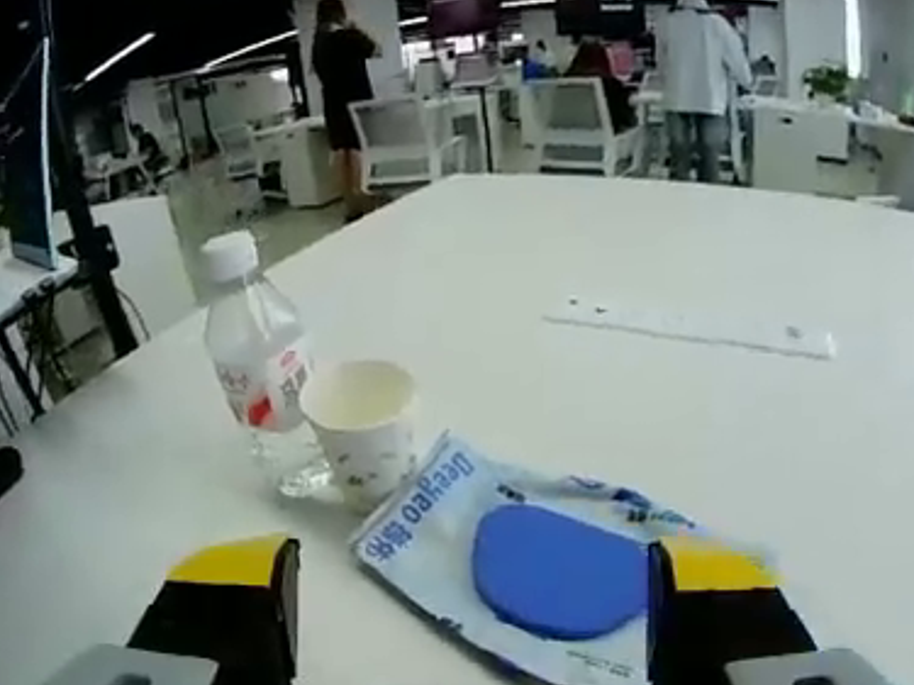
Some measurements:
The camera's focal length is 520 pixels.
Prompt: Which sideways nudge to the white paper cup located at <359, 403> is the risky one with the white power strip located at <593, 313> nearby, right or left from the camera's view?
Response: right

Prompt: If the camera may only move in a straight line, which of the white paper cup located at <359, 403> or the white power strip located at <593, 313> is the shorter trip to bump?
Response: the white paper cup

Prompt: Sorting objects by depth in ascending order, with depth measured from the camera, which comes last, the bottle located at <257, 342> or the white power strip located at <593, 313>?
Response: the white power strip

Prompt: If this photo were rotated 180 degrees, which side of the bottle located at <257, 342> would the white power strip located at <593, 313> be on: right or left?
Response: left

